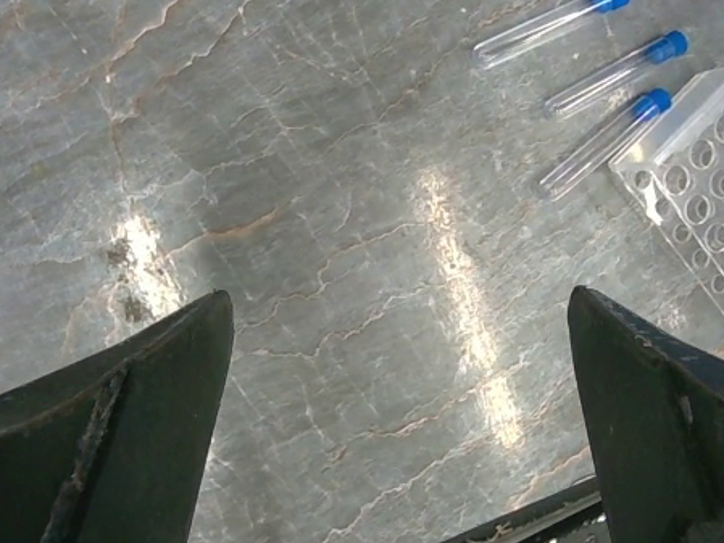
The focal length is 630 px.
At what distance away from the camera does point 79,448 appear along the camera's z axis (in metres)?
0.084

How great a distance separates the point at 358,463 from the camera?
0.313 meters

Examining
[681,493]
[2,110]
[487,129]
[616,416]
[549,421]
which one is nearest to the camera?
[681,493]

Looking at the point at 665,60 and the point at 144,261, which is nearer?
the point at 144,261

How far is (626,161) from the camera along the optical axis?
30.4 centimetres

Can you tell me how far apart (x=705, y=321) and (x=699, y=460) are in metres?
0.294

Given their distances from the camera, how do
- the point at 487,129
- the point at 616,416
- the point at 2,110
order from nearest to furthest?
the point at 616,416
the point at 2,110
the point at 487,129

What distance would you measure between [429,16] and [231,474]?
23.3 cm

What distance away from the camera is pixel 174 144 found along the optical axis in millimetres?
278

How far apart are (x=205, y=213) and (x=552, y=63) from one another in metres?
0.183

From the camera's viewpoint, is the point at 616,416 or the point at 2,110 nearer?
the point at 616,416

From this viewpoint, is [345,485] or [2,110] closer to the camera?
[2,110]

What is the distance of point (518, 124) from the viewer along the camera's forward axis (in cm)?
30.5

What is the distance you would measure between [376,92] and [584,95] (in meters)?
0.105

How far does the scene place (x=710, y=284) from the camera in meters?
0.335

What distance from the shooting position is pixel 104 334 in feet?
0.931

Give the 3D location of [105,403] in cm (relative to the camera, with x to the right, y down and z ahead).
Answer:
(-3.5, 1.8, 9.1)

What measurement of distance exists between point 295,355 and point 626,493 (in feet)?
0.671

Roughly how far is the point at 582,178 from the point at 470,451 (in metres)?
0.150

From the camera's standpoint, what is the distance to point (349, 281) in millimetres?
300

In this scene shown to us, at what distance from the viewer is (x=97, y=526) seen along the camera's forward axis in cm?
8.9

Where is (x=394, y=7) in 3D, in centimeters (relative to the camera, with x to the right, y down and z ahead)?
(1.5, -12.3, 28.6)

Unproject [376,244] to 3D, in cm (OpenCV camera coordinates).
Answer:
(0.7, -1.3, 30.0)
